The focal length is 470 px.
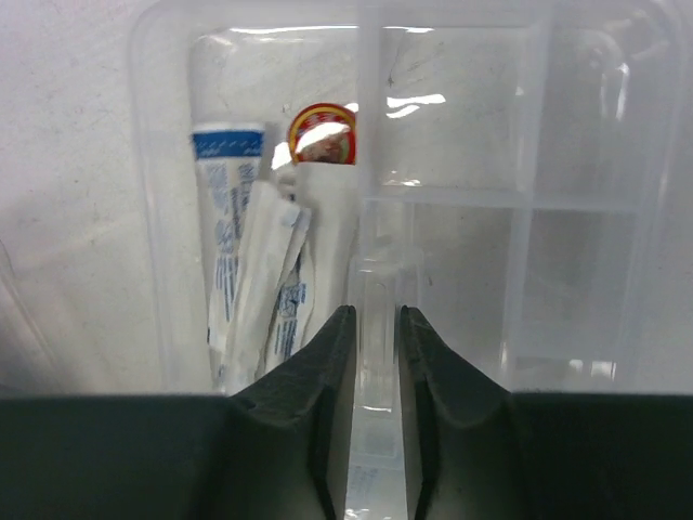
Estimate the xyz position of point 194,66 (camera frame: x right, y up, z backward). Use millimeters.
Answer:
(-52, 66, -165)

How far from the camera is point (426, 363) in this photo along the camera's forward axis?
0.308 feet

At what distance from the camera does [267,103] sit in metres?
0.162

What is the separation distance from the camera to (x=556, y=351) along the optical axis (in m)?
0.162

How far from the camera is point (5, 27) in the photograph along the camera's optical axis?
17.6cm

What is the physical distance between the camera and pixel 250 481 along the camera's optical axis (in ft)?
0.137

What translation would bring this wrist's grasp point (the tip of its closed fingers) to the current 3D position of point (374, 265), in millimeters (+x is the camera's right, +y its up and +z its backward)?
(0, 16, -16)

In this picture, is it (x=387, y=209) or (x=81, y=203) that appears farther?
(x=81, y=203)

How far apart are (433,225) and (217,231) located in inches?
2.98

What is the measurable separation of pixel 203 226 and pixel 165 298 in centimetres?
3.8

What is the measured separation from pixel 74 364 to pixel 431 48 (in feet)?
0.626

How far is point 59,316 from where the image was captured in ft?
0.667

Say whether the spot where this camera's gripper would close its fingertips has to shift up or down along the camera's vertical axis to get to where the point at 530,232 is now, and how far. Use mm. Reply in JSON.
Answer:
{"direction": "up", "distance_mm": 27}

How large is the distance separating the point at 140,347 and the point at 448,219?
135 mm

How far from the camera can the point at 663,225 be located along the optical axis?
0.472 feet

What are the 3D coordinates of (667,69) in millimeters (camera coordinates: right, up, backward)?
(97, 58, -133)

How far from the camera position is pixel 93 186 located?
0.606 feet

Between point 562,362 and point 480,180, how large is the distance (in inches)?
2.83

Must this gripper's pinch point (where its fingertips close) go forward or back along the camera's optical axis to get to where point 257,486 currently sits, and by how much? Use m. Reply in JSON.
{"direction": "back", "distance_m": 0.105}

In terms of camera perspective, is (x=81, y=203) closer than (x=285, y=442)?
No

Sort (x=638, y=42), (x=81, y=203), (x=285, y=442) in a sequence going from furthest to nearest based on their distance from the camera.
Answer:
(x=81, y=203) > (x=638, y=42) > (x=285, y=442)

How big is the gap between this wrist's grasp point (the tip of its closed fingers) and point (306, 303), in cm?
2.9

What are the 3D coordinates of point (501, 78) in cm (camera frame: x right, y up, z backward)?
(4.9, 5.7, -14.4)

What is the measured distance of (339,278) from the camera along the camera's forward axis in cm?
16.4

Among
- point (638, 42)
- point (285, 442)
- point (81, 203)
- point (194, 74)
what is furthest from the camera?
point (81, 203)

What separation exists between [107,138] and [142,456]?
17.3 cm

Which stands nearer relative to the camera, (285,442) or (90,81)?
(285,442)
